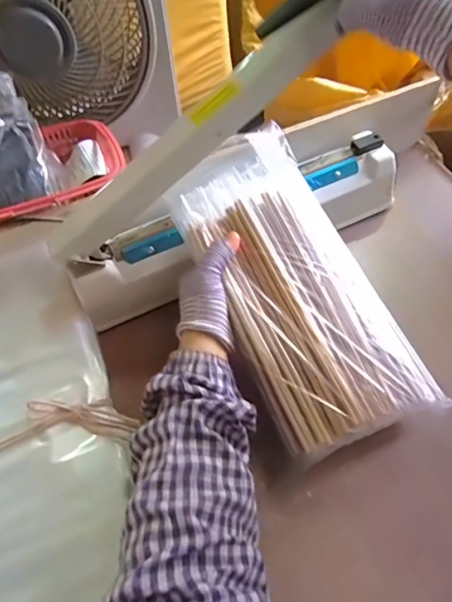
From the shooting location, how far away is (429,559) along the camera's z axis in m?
0.41

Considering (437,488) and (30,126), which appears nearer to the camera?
(437,488)

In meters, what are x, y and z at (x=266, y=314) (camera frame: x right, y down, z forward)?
(0.038, 0.012, 0.407)

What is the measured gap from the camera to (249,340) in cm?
40.7

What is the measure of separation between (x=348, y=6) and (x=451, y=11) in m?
0.07

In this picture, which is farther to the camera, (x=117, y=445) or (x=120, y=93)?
(x=120, y=93)

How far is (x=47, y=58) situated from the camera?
497mm

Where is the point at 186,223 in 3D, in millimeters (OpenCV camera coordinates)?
(-41, -82, 441)

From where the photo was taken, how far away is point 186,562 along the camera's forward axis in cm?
29.4

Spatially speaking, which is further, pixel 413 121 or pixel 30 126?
pixel 413 121

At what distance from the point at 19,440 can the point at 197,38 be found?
800 millimetres

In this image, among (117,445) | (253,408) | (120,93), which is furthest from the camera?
(120,93)

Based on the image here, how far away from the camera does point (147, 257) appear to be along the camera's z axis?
47.5 cm

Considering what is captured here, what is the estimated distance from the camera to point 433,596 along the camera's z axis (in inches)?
15.65

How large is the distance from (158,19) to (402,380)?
50.1 cm

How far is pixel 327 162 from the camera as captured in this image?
0.52 metres

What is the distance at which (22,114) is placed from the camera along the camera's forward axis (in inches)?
20.03

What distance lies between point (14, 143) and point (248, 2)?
1.396 feet

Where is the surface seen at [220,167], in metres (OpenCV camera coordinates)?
(-0.006, -0.143, 0.450)

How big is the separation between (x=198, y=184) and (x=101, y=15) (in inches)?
9.76

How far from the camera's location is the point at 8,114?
0.49 metres

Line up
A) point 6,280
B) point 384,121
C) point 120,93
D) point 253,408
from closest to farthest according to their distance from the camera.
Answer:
point 253,408, point 6,280, point 120,93, point 384,121

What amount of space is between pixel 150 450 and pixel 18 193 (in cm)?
33.2
